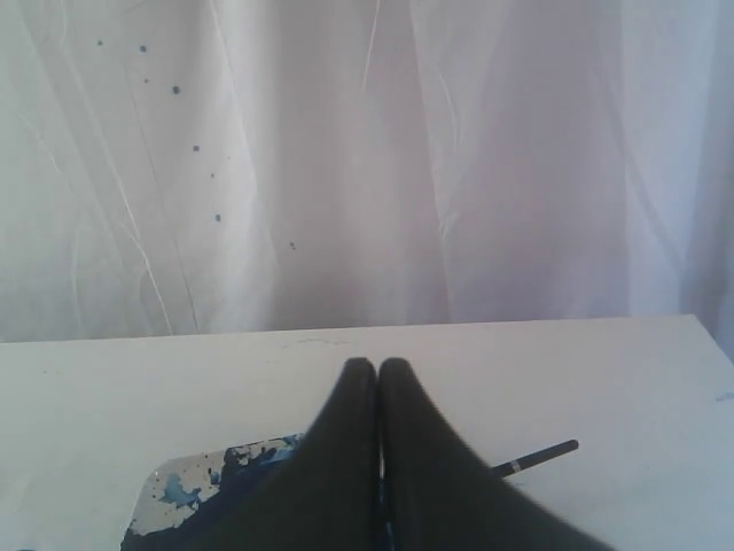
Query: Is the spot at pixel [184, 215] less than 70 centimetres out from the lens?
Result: No.
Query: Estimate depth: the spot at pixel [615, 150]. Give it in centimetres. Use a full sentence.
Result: The spot at pixel [615, 150] has a depth from the camera of 68.9 centimetres.
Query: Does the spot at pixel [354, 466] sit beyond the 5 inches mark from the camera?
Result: No.
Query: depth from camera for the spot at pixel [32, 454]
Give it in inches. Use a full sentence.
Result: Measured from the camera, the spot at pixel [32, 454] is 24.3 inches away.
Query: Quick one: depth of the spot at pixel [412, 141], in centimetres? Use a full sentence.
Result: Relative to the camera, the spot at pixel [412, 141] sits at a depth of 72.5 centimetres.
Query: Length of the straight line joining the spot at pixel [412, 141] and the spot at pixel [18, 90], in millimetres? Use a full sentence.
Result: In the real scene, the spot at pixel [412, 141] and the spot at pixel [18, 90] are separated by 562 millimetres, point to point.
